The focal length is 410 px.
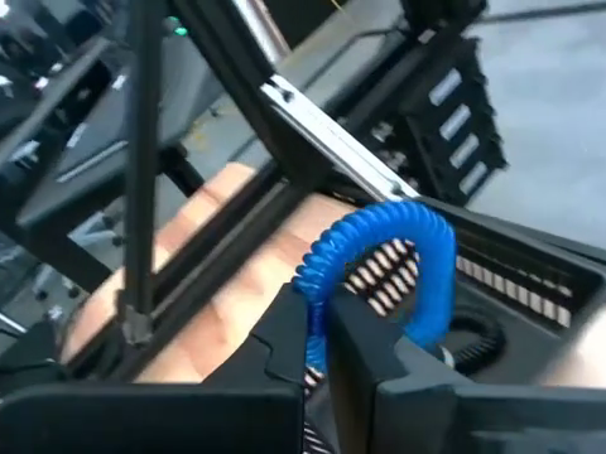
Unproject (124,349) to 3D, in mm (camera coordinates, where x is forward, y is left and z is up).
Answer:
(311, 142, -98)

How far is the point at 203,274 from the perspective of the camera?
1.097 ft

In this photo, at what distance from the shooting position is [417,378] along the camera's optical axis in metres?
0.062

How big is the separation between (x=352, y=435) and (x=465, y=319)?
0.572ft

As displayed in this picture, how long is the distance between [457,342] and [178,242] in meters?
0.272

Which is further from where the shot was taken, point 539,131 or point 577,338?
point 539,131

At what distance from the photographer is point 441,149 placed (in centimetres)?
42.1

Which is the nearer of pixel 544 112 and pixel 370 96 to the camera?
pixel 370 96

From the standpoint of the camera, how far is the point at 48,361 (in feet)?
1.056

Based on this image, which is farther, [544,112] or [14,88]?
[544,112]

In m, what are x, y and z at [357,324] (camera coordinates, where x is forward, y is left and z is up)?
(0.081, -0.011, -0.019)

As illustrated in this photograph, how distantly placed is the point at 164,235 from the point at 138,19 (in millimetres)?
236

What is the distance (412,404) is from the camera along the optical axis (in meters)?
0.050

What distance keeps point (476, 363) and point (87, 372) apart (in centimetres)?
28.5

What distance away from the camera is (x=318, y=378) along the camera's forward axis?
0.788ft

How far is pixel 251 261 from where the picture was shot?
339mm

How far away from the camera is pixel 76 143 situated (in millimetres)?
563
